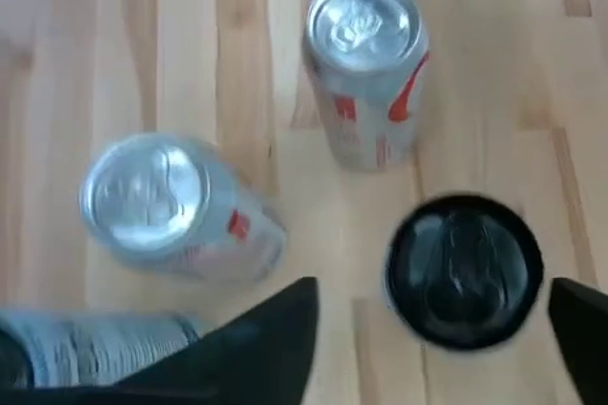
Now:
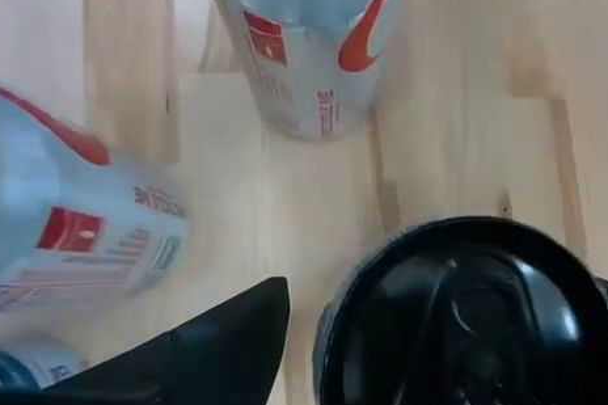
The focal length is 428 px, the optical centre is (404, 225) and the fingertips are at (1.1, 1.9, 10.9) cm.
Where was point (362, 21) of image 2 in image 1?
[404, 90]
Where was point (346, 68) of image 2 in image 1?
[394, 120]
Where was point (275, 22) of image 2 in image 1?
[350, 97]
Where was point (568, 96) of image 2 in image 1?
[568, 125]
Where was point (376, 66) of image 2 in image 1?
[414, 116]
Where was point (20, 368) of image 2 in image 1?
[193, 329]
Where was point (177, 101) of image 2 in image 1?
[276, 150]
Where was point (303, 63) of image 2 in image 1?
[366, 120]
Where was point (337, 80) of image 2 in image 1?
[388, 129]
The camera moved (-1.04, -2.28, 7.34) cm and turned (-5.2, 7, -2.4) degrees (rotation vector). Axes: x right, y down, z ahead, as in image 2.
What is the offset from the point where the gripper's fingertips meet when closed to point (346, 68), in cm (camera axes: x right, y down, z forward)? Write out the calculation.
Same point in image 1: (394, 120)
Lens distortion: small
Without the rotation = (394, 120) rotated by (5.2, -7, 2.4) degrees = (346, 75)
Shift in y = 75 − 68 = 7 px, too small to triangulate
Estimated depth ≈ 15.5 cm
Right of the camera = (x − centre x) × depth ÷ focal length = (346 − 404) × 15.5 ÷ 428 = -2.1 cm
Down from the camera = (y − centre y) × depth ÷ focal length = (68 − 225) × 15.5 ÷ 428 = -5.7 cm
From the fingertips = (right, down, depth) − fingertips = (-2.1, -5.7, 15.5) − (1.1, 1.9, 10.9) = (-3.2, -7.6, 4.6) cm
Would the fingertips close on that exact spot? no
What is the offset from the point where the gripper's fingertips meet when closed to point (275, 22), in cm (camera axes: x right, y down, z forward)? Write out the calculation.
Same point in image 1: (350, 97)
Lens distortion: small
Without the rotation = (350, 97) rotated by (5.2, -7, 2.4) degrees = (300, 46)
Shift in x = 300 − 275 = 25 px
Pixels from centre = 300 − 404 = -104 px
Depth = (focal length × move right − pixels from centre × move ahead) ÷ shift = (428 × (-1.04) − (-104) × 7.34) ÷ 25 = (-445.12 − (-763.36)) ÷ 25 = 318.24 ÷ 25 = 12.7 cm
Right of the camera = (x − centre x) × depth ÷ focal length = (275 − 404) × 12.7 ÷ 428 = -3.8 cm
Down from the camera = (y − centre y) × depth ÷ focal length = (22 − 225) × 12.7 ÷ 428 = -6.0 cm
From the fingertips = (right, down, depth) − fingertips = (-3.8, -6.0, 12.7) − (1.1, 1.9, 10.9) = (-4.9, -7.9, 1.8) cm
Would the fingertips close on that exact spot? no
